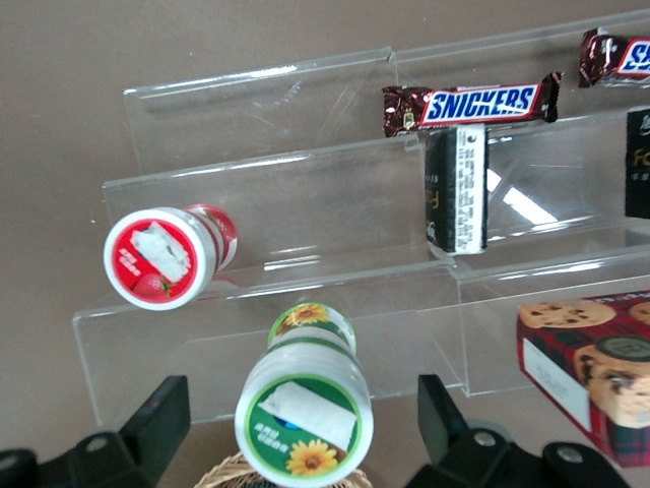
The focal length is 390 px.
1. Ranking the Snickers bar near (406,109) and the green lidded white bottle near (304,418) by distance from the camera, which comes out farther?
the Snickers bar
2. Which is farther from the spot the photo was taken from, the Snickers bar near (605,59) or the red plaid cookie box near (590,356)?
the Snickers bar
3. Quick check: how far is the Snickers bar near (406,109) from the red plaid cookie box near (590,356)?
approx. 22.1 cm
